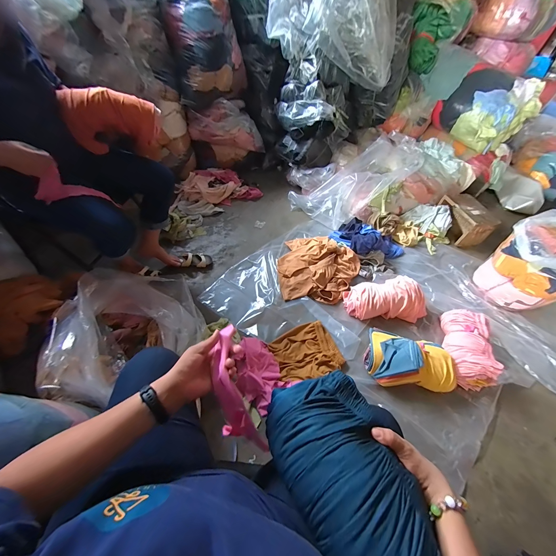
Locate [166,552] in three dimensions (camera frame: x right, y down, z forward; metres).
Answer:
(-0.085, 0.210, 0.191)

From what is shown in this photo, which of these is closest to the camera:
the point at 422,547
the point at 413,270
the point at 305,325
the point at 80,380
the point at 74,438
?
the point at 422,547

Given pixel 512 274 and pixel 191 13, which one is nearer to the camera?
pixel 512 274

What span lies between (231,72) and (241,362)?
177.3cm

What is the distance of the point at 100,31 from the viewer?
1.349 meters

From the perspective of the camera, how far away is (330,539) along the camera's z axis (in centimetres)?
31.3

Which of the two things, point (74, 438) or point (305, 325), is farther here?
point (305, 325)

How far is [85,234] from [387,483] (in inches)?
57.53

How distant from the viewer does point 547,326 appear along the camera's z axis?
4.285ft

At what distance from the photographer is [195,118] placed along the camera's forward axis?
65.50 inches

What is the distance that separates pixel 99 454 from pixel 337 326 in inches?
38.08

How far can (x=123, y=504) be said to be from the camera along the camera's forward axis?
22.9cm

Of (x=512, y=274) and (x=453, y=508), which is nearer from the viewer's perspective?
(x=453, y=508)

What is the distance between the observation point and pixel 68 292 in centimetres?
101.8

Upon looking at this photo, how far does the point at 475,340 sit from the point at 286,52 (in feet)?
6.503

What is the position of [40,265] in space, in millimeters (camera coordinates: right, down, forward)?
(-1147, -58, 1206)

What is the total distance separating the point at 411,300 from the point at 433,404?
0.433 meters

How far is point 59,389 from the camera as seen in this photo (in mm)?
752

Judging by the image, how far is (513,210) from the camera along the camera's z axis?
1.825 meters

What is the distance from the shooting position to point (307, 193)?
176.5cm

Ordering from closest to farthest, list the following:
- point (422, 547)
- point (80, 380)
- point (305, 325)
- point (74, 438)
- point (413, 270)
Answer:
point (422, 547) < point (74, 438) < point (80, 380) < point (305, 325) < point (413, 270)

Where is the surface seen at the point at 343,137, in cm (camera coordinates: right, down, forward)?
(43.8, -94.8, 167.7)

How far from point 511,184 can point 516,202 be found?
0.500 feet
